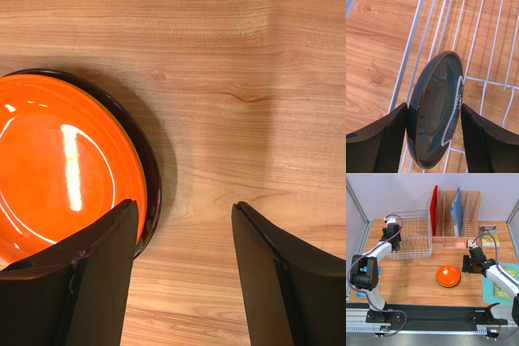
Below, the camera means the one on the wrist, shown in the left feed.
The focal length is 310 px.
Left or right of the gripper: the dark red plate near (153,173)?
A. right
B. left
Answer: B
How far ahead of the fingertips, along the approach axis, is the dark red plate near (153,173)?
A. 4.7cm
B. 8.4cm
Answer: A
